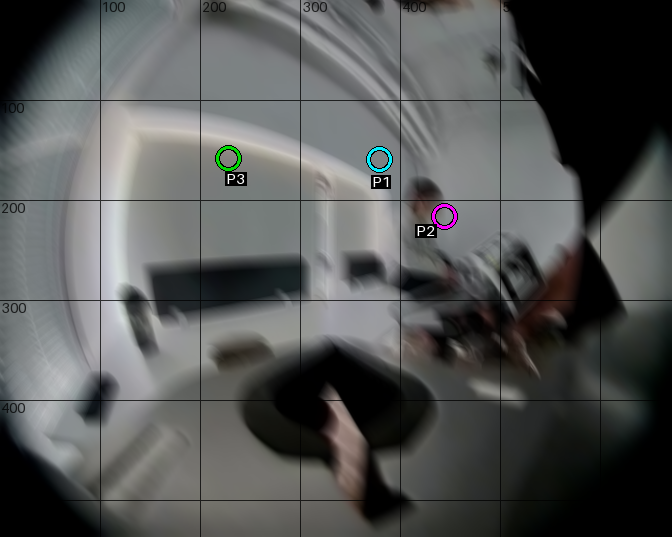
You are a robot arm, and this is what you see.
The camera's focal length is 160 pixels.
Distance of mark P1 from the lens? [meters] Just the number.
1.74
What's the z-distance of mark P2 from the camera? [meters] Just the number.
2.67
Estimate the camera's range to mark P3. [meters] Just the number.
0.76
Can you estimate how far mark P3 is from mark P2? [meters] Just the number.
3.43
